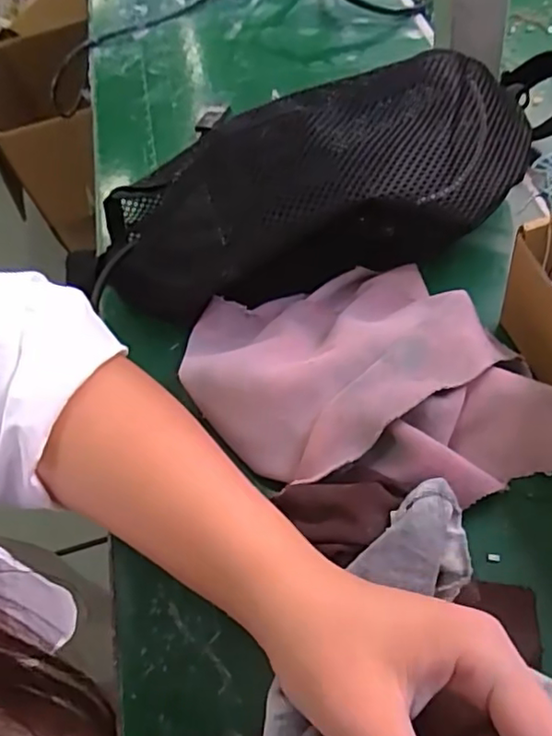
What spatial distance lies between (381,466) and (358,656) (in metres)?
0.11

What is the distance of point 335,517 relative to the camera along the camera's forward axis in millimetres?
257

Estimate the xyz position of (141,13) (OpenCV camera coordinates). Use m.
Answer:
(-0.127, -0.348, 0.658)

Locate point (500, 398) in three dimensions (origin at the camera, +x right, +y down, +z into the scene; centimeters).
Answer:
(10.8, 1.5, 27.0)

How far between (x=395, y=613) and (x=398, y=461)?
3.63 inches

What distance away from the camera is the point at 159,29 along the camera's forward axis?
63.6 centimetres

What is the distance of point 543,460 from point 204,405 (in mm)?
173

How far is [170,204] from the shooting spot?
0.38 meters

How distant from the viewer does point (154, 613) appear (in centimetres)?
27.8

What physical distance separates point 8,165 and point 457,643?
4.818 feet

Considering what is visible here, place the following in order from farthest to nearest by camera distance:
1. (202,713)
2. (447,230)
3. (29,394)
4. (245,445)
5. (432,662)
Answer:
(447,230) > (245,445) > (29,394) > (202,713) > (432,662)

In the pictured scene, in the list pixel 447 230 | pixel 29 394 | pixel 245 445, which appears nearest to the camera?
pixel 29 394

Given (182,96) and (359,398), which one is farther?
(182,96)

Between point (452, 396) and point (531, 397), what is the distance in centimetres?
3.8

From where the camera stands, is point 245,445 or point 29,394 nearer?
point 29,394

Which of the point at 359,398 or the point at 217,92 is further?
the point at 217,92

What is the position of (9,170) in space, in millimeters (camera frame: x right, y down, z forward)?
(-555, -410, 1417)

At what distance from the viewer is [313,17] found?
2.002ft

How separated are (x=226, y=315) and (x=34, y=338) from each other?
0.368ft

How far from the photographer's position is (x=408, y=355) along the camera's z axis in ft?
0.91

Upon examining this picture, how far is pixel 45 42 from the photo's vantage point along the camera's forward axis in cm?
154.8

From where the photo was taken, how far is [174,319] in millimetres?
377

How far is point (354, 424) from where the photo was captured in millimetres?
269
